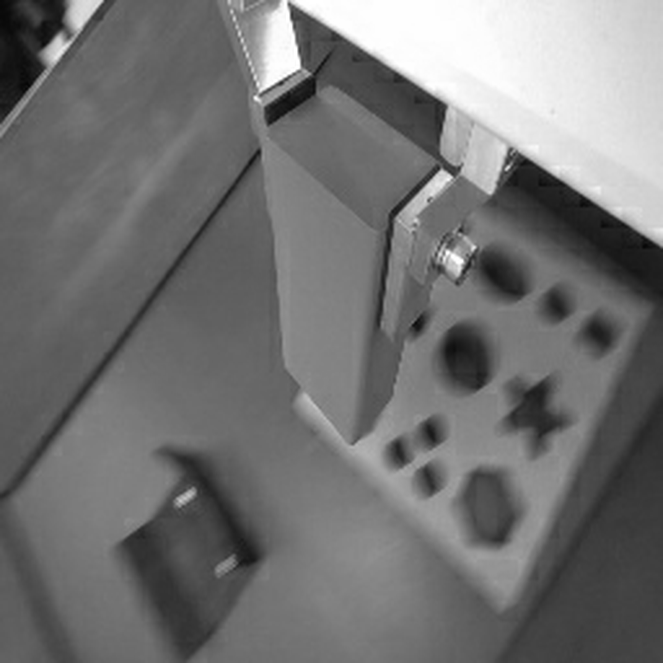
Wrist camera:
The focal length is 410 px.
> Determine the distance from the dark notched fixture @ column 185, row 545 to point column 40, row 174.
36.7 cm
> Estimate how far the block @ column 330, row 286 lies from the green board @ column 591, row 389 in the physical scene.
31.3 cm
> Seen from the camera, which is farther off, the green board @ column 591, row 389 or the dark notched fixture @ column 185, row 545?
the dark notched fixture
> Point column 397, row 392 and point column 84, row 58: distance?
46.1 cm
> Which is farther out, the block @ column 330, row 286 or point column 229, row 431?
point column 229, row 431
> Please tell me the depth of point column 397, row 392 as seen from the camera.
38.8 cm
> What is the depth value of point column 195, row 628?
41.4 cm
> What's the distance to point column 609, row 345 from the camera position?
36.4 cm
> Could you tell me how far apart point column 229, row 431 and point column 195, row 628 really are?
15.5 cm
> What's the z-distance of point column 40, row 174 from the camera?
47.5 cm
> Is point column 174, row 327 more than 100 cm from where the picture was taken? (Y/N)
N
